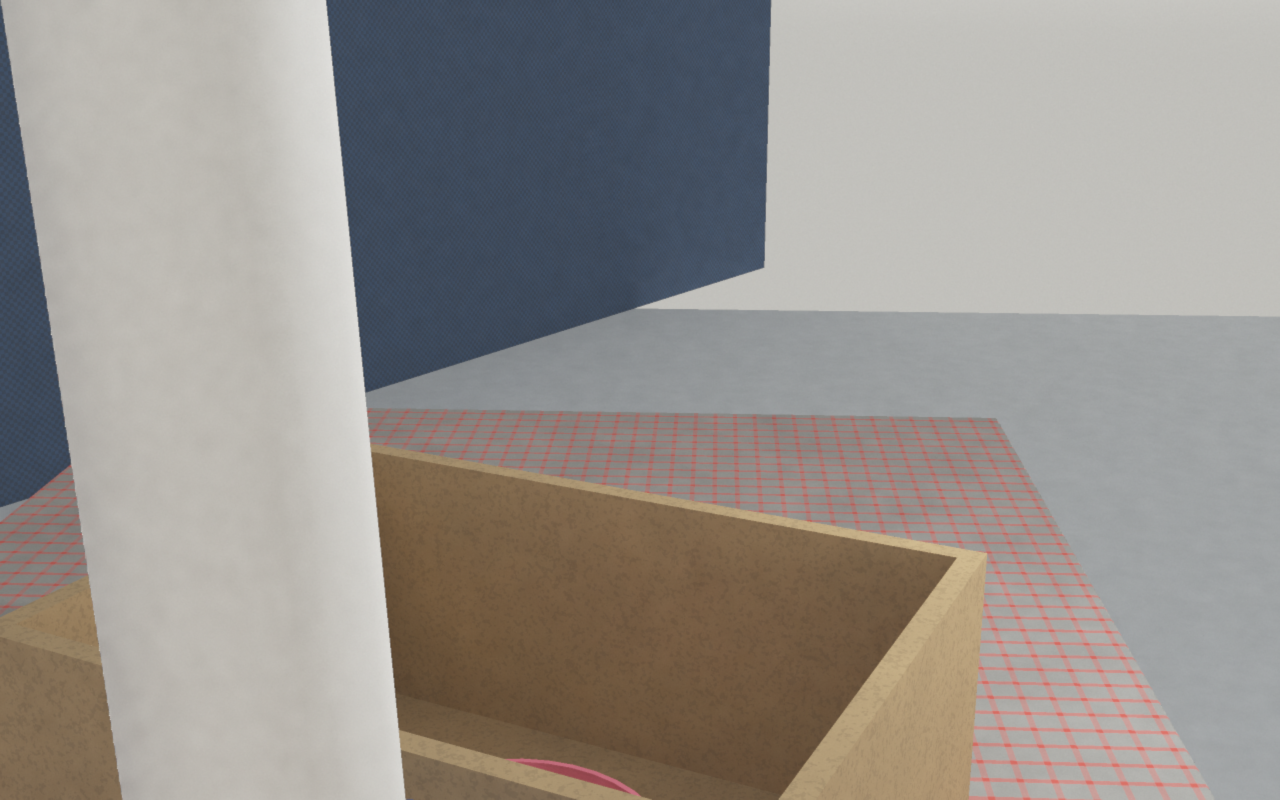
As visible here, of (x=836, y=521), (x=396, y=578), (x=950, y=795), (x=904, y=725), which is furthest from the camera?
(x=836, y=521)

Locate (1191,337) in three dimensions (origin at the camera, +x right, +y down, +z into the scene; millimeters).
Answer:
(1802, -204, 4858)

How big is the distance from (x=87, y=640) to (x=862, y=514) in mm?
721

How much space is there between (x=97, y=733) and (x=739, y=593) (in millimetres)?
347

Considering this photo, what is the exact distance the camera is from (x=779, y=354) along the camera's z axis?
15.285 ft

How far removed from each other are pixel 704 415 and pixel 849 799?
38.08 inches

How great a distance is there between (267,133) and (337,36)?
3768 mm

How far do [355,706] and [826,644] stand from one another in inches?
17.98

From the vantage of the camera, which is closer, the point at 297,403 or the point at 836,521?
the point at 297,403

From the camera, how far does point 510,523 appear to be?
89.8 cm

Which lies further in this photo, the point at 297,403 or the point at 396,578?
the point at 396,578

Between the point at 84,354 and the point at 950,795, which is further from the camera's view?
the point at 950,795

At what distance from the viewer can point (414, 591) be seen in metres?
0.947

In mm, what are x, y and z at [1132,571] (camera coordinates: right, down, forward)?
(1016, 354, 3067)

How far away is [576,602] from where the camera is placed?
2.925ft

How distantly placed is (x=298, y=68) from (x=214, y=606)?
13.7 centimetres

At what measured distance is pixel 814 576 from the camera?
81.4 cm

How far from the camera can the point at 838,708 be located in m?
0.830

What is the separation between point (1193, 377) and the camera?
441.7 cm

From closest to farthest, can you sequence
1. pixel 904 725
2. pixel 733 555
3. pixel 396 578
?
pixel 904 725, pixel 733 555, pixel 396 578

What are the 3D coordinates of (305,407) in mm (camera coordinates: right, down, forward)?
(-85, 2, 379)

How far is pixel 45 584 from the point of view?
1.149 metres

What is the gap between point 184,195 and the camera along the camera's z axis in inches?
13.92
